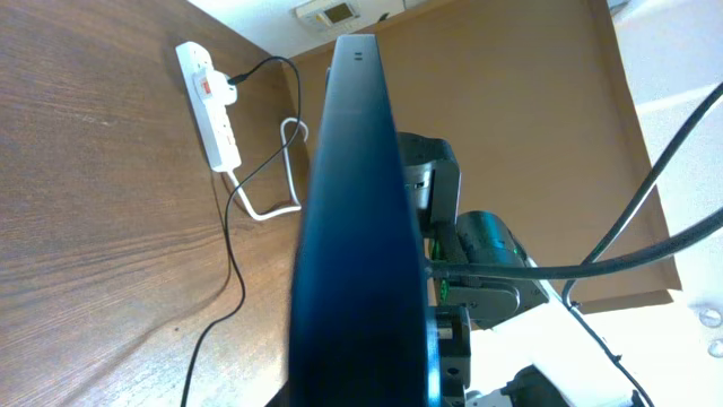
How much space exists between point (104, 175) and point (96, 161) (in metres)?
0.017

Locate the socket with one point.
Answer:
(209, 103)

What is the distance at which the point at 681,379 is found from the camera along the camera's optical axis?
2.332m

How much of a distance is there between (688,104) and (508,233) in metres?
2.237

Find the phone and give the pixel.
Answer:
(356,227)

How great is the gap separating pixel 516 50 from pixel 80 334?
98.2cm

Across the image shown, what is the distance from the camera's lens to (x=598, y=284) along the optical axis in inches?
35.28

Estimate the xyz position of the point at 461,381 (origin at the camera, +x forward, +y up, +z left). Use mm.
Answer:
(218, -106, -59)

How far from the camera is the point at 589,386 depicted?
1.110 ft

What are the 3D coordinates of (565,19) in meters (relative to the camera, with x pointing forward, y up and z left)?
(0.866, 0.439, -0.484)

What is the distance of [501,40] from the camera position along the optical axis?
2.957ft

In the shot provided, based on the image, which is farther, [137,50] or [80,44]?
[137,50]

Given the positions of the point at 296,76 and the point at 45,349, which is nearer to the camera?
the point at 45,349

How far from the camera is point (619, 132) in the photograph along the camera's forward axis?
0.847m

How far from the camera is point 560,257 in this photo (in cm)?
88.8

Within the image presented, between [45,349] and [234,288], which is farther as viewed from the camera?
[234,288]

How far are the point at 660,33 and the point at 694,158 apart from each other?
27.39 inches

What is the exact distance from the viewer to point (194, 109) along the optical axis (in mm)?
573

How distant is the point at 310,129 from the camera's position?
103.1cm
